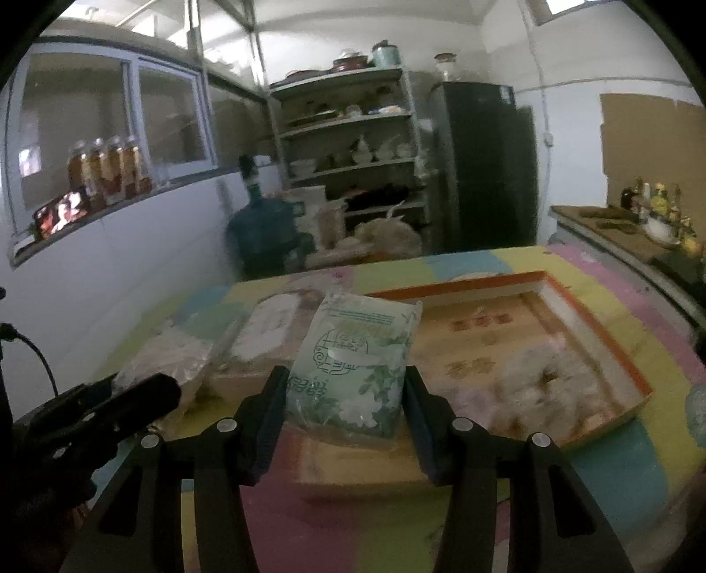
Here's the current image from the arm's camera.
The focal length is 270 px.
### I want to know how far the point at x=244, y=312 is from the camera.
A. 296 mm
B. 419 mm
A

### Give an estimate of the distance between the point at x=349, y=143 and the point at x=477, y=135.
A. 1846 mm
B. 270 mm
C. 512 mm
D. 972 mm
D

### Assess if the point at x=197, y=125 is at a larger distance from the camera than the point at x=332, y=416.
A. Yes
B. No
A

